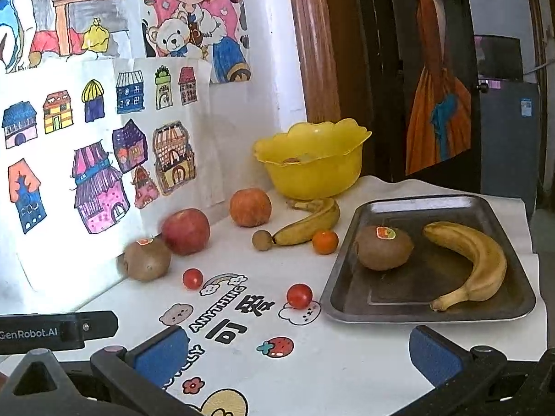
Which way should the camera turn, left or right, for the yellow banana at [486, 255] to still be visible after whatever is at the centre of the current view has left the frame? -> right
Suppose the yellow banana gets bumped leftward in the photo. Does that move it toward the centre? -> yes
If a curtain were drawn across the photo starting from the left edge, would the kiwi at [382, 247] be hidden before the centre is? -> no
